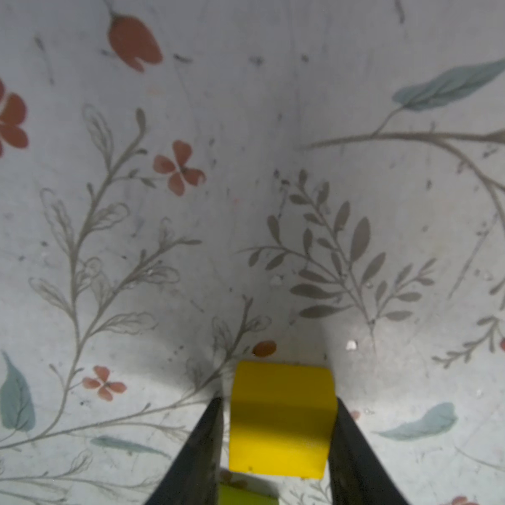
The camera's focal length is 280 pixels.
From the image, the width of the yellow block at column 283, row 411 is estimated at 0.030 m.
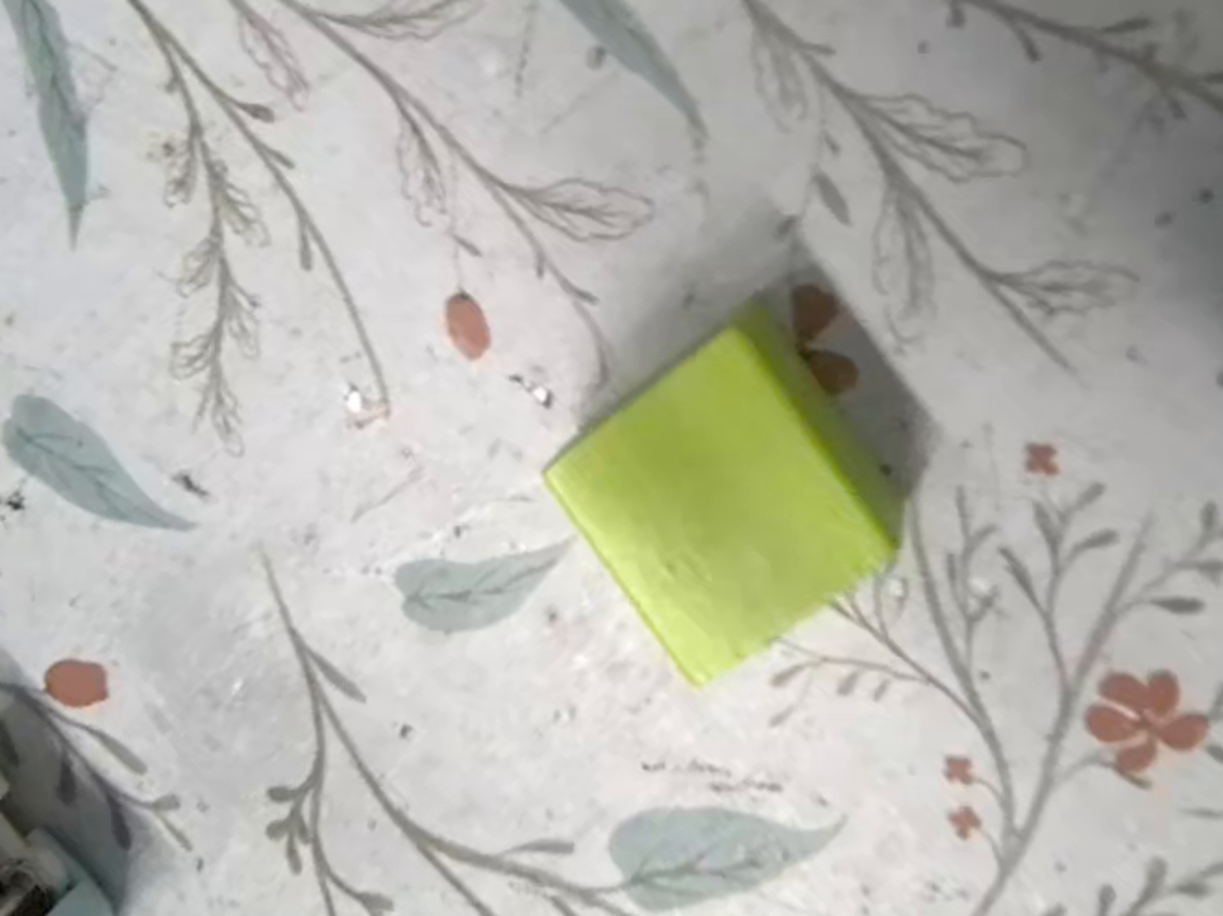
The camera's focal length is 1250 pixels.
From the image, the width of the green block is estimated at 0.031 m.
